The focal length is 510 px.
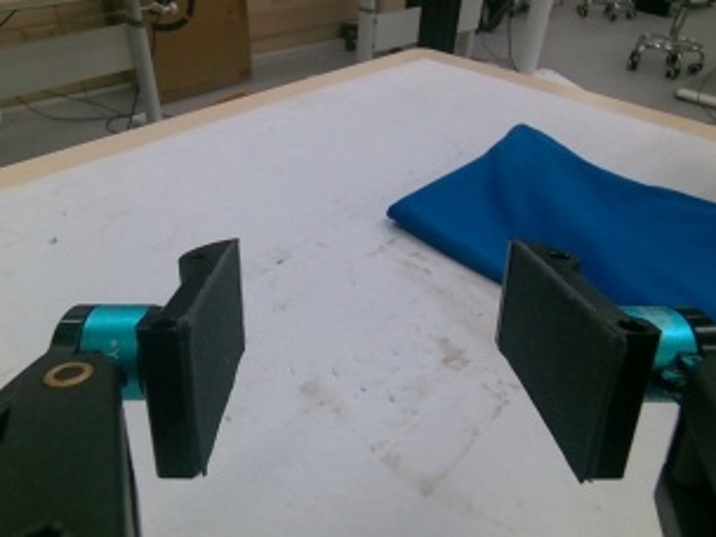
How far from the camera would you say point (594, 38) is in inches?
125.32

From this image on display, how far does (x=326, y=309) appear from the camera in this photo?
28.5 centimetres

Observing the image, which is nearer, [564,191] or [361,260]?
[361,260]

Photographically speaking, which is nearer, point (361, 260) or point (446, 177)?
point (361, 260)

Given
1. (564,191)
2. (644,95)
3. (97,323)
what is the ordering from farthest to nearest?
1. (644,95)
2. (564,191)
3. (97,323)

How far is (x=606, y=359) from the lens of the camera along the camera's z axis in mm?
76

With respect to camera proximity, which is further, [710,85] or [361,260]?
[710,85]

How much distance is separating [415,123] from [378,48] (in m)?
1.90

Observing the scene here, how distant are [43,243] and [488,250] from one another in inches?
11.25

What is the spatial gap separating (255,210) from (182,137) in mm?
145

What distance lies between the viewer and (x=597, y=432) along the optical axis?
3.09 inches

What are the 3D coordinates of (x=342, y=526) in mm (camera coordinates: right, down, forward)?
(-6, 98, 192)

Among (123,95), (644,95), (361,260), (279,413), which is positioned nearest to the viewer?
(279,413)

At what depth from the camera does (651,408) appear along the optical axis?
24.6 centimetres

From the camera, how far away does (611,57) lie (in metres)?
2.90

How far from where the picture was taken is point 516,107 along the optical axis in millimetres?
554

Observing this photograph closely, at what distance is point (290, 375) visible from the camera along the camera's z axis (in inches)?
9.75

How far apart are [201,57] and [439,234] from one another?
7.299 feet

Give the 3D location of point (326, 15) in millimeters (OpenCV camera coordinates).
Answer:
(-182, -1424, 2873)

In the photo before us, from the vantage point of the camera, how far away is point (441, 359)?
0.26m

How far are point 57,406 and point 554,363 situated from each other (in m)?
0.08

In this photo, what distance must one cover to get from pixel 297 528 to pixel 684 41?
340.7 centimetres

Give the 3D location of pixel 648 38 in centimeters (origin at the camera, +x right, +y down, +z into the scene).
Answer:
(157.7, -124.9, 287.1)
